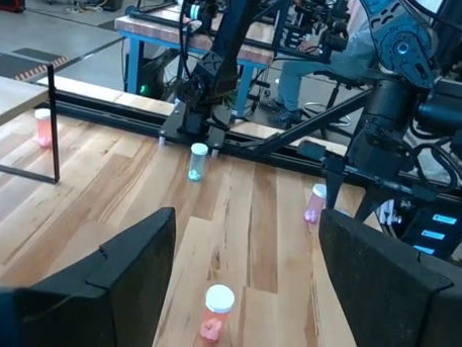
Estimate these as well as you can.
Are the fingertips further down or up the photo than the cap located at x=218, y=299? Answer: Up
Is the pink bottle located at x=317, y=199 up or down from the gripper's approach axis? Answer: Down
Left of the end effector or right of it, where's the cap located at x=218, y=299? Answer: Left
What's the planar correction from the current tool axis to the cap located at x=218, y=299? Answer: 16 mm left / 164 mm down
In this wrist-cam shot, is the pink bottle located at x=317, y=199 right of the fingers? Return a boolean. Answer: True
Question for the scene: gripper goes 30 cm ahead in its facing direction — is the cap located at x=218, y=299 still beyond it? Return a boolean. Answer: False
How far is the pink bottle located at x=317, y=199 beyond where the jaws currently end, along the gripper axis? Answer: About 360 mm
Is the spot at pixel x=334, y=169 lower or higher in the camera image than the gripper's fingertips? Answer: Higher
